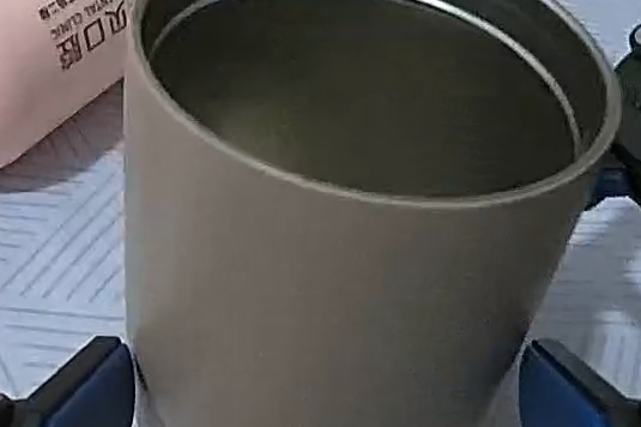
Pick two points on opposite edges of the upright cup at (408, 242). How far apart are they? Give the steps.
Real size ≈ 6.3 cm
Edge pixels: (124, 220), (562, 254)
Size in pixels = √((562 − 124)² + (254 − 220)²) = 439 px
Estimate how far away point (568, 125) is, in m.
0.138
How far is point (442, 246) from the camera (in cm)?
10.9
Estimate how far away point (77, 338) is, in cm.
20.7
